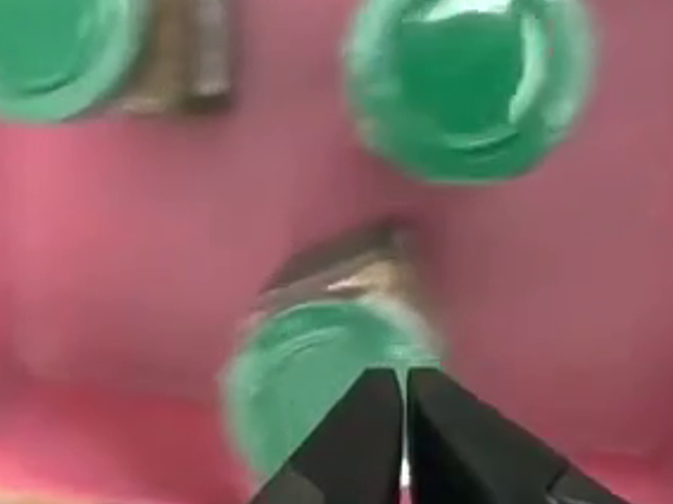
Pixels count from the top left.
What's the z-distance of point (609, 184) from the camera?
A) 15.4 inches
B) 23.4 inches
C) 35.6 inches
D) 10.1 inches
D)
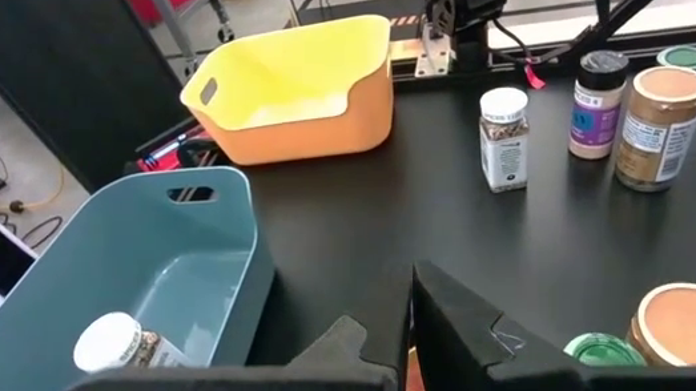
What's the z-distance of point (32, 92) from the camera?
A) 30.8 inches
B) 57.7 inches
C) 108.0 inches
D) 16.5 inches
B)
